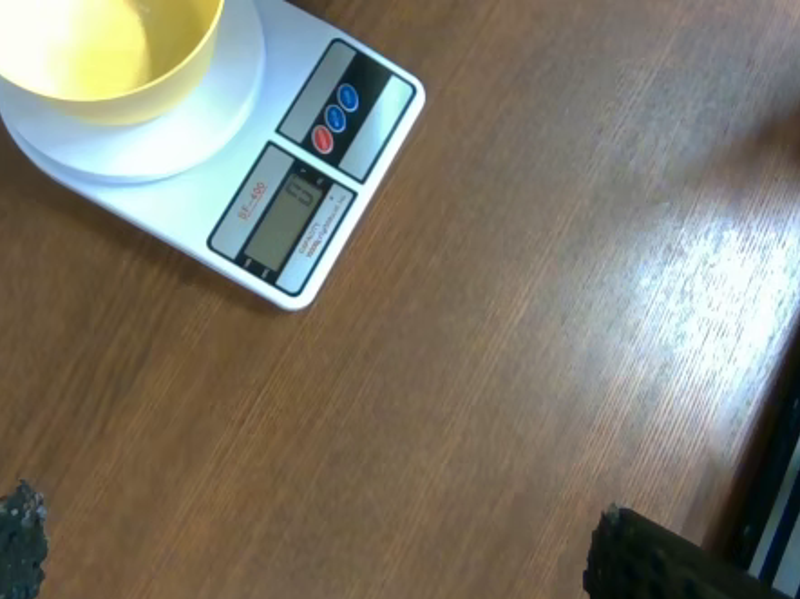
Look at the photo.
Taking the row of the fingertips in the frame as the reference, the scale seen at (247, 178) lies above it.
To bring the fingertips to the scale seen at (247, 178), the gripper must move 1.6 inches left, 0.2 inches up and 9.6 inches forward.
